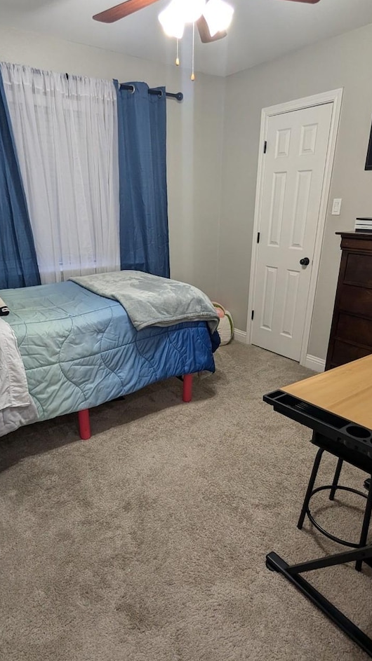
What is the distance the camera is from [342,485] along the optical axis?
6.62 feet

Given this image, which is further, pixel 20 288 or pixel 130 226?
pixel 130 226

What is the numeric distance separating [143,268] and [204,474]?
213 cm

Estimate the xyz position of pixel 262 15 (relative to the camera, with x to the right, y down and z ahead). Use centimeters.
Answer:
(48, -197, 257)

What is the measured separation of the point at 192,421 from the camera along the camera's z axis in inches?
102

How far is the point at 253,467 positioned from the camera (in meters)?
2.13

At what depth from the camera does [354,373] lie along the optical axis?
4.46ft

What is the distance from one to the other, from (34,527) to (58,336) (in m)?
0.95

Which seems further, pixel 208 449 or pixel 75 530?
pixel 208 449

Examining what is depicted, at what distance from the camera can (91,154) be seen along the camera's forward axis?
320 centimetres

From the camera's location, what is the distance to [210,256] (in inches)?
167

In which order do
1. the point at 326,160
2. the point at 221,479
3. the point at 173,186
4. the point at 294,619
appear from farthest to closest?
1. the point at 173,186
2. the point at 326,160
3. the point at 221,479
4. the point at 294,619

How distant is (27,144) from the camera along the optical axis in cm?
289

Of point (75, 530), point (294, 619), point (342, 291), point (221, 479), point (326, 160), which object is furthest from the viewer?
point (326, 160)

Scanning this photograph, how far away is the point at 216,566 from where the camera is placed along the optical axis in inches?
60.0

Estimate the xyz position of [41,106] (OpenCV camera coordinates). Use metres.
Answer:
(-1.05, -1.62, 2.92)

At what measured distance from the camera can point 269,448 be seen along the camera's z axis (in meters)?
2.31

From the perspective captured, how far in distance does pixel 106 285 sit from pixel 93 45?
191 centimetres

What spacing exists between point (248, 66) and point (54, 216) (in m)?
2.15

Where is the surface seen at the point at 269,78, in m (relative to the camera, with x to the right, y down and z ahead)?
(0.70, -2.12, 3.43)

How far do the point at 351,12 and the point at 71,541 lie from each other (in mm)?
3398

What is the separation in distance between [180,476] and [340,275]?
1.62 metres
